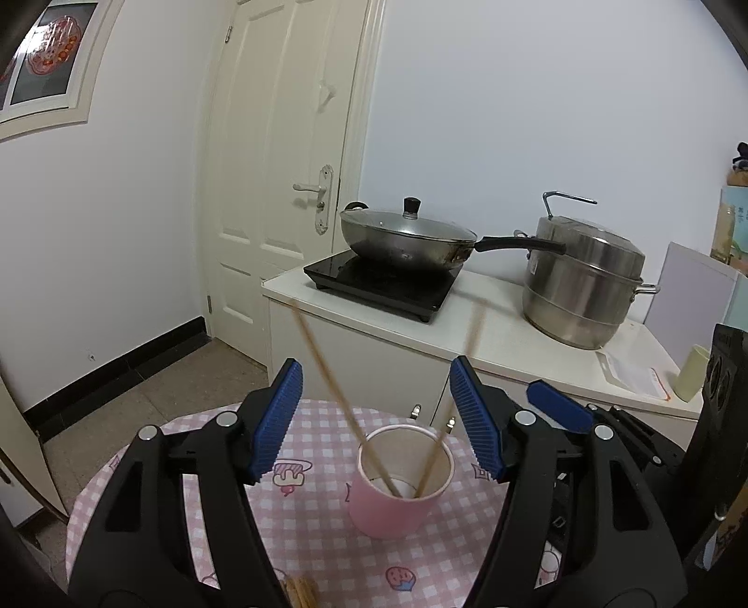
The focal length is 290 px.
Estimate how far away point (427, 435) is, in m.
0.194
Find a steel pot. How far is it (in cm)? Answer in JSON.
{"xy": [578, 296], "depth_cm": 39.5}
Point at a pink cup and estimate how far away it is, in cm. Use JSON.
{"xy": [377, 514], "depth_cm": 15.6}
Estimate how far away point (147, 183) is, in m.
0.794
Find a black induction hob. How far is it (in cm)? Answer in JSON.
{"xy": [416, 294], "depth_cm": 47.2}
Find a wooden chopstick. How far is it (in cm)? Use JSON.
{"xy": [323, 366], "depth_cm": 47.3}
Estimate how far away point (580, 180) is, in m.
0.562
